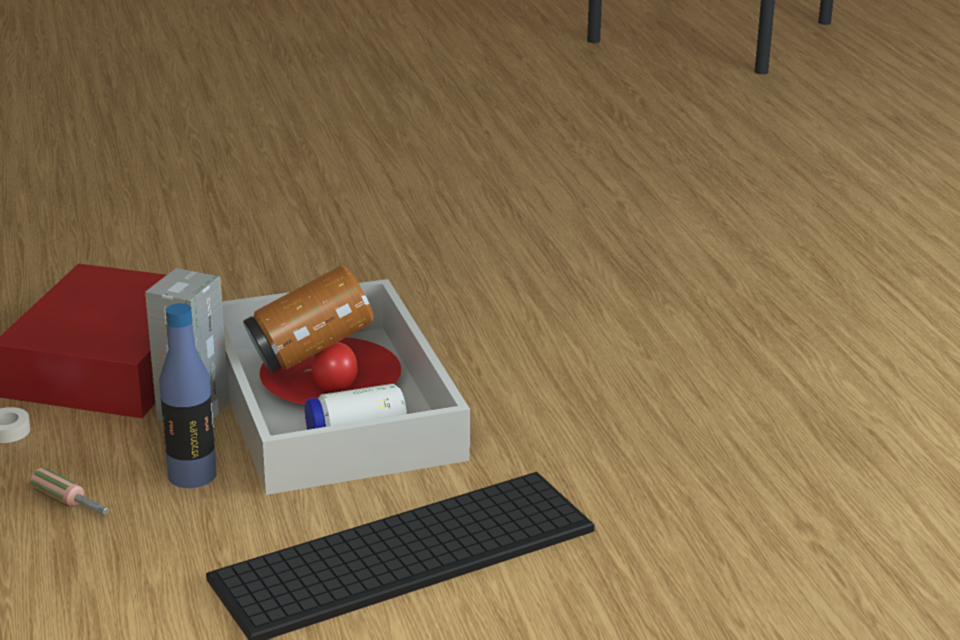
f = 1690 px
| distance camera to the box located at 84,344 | 7 ft |
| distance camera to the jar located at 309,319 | 7 ft |
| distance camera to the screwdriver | 7 ft |
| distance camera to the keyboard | 6 ft |
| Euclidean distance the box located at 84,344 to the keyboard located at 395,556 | 2 ft |
